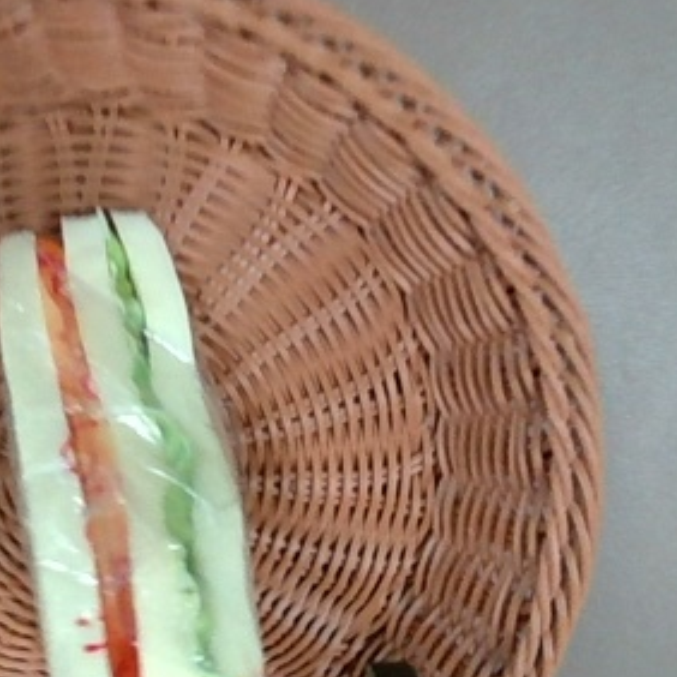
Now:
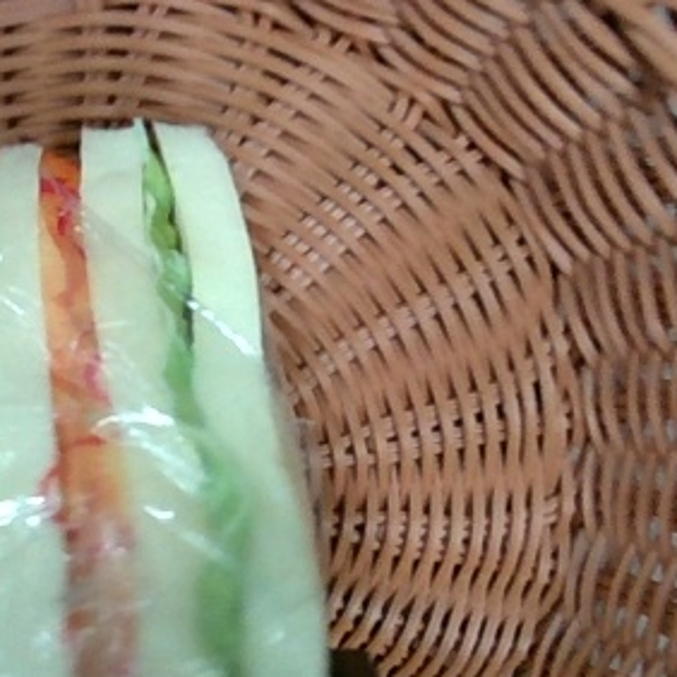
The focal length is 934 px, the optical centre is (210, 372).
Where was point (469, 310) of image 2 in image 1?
[342, 324]
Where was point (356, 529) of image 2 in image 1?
[275, 485]
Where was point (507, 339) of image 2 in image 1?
[372, 342]
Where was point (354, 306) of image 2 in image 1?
[260, 326]
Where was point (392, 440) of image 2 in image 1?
[295, 420]
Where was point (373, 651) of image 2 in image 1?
[297, 574]
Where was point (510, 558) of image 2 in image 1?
[389, 499]
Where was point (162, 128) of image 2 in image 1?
[116, 215]
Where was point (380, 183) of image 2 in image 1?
[272, 240]
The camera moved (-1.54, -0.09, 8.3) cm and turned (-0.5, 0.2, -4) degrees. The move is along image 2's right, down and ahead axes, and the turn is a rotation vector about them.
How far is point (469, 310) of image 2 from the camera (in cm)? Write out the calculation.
Same point in image 1: (342, 324)
Lens distortion: small
Corrected for the turn = (342, 324) rotated by (0.5, -0.2, 4) degrees = (342, 325)
Disparity in x = 342 - 469 = -127 px
Pixels from centre = 342 - 210 = 132 px
Depth = (focal length * move right - pixels from centre * move ahead) / disparity = (934 * (-1.54) - 132 * 8.3) / (-127) = (-1438.36 - 1095.6) / (-127) = -2533.96 / (-127) = 20.0 cm
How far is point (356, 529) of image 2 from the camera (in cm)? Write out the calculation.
Same point in image 1: (275, 485)
Lens distortion: small
Corrected for the turn = (275, 485) rotated by (0.5, -0.2, 4) degrees = (264, 481)
Disparity in x = 264 - 356 = -92 px
Pixels from centre = 264 - 210 = 54 px
Depth = (focal length * move right - pixels from centre * move ahead) / disparity = (934 * (-1.54) - 54 * 8.3) / (-92) = (-1438.36 - 448.2) / (-92) = -1886.56 / (-92) = 20.5 cm
